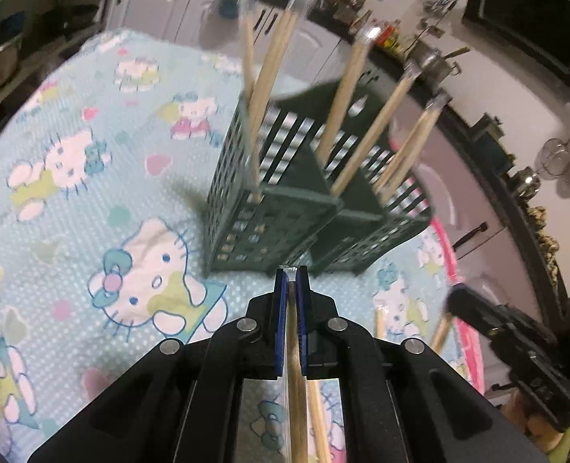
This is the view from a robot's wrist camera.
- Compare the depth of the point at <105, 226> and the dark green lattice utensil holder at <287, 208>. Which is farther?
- the point at <105, 226>
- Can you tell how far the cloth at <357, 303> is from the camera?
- ~9.8 inches
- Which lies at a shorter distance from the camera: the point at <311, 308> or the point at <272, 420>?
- the point at <311, 308>
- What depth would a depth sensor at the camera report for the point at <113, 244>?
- ~6.4 inches
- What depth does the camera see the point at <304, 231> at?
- ~6.4 inches
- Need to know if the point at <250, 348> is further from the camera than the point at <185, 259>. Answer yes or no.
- no
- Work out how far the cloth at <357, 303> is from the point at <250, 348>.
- ~7.9 inches
